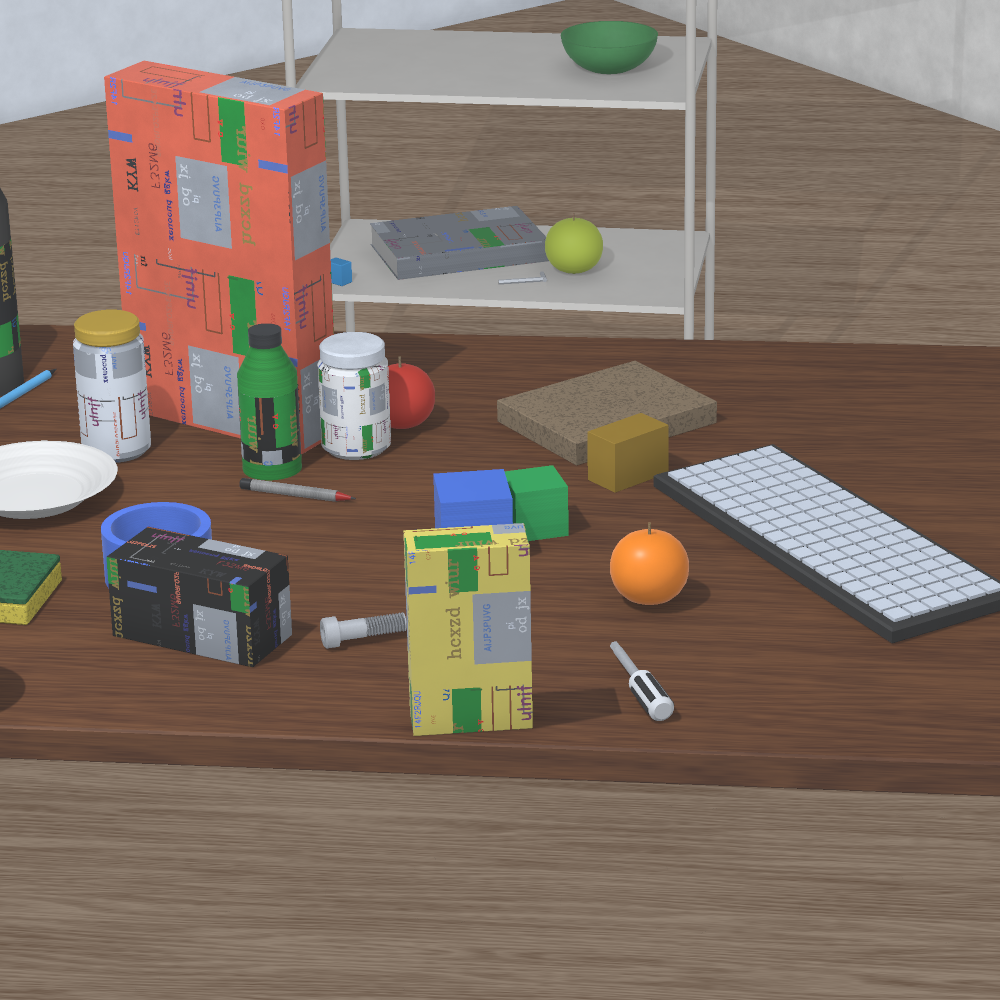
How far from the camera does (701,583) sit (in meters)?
2.569

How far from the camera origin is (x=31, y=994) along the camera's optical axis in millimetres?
3181

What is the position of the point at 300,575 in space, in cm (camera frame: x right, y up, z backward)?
(-17.0, -6.4, -259.8)

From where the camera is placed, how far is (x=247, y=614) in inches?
95.57

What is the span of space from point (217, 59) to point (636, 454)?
11.644 feet

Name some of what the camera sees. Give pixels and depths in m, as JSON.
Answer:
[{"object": "bottle", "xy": [268, 407], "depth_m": 2.746}, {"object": "bolt", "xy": [359, 628], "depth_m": 2.471}]

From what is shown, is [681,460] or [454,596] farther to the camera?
[681,460]

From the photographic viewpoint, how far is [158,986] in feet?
10.465

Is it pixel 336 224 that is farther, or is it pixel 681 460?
pixel 336 224

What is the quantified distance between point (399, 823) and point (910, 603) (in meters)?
1.123

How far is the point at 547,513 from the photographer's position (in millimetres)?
2644

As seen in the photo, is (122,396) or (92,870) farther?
(92,870)

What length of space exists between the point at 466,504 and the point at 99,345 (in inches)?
16.05

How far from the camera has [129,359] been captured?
109.38 inches

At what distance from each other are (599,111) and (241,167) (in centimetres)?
319.5

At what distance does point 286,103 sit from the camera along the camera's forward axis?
270.4cm

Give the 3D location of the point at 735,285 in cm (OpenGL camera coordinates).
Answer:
(38.6, 35.2, -501.2)

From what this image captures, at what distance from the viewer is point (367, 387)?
2.781 m
